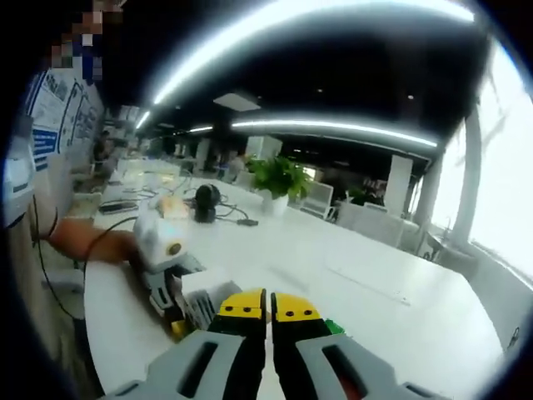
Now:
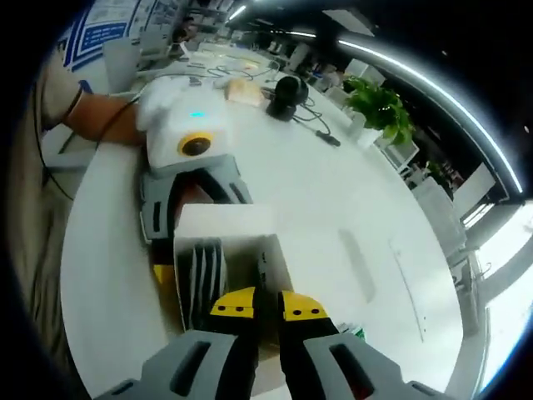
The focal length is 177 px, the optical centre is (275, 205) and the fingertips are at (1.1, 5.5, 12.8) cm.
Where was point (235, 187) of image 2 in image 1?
[200, 270]
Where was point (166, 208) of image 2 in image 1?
[166, 290]
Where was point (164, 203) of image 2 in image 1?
[163, 288]
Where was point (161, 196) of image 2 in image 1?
[160, 284]
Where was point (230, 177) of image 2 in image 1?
[193, 265]
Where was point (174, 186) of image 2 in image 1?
[165, 277]
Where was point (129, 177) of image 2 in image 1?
[123, 284]
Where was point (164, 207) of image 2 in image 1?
[164, 289]
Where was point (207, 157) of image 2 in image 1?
[179, 256]
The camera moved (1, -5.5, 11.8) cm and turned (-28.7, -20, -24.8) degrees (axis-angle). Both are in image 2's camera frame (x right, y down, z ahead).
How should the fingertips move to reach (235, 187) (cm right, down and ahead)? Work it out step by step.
In image 1: (200, 270)
Lens distortion: too large to triangulate
Depth ≈ 17.3 cm
Right of the camera = (x - centre x) × depth / focal length = (235 - 275) × 17.3 / 177 = -3.9 cm
Down from the camera = (y - centre y) × depth / focal length = (187 - 205) × 17.3 / 177 = -1.8 cm
Offset = (right, down, depth) - fingertips = (-3.9, -1.8, 17.3) - (1.1, 5.5, 12.8) = (-5.0, -7.3, 4.5) cm
Between the fingers? no
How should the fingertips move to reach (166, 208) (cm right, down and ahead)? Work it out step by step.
In image 1: (166, 290)
Lens distortion: too large to triangulate
Depth ≈ 13.6 cm
Right of the camera ≈ -9.7 cm
Down from the camera ≈ 0.3 cm
Offset = (right, down, depth) - fingertips = (-9.7, 0.3, 13.6) - (1.1, 5.5, 12.8) = (-10.8, -5.2, 0.8) cm
Between the fingers? no
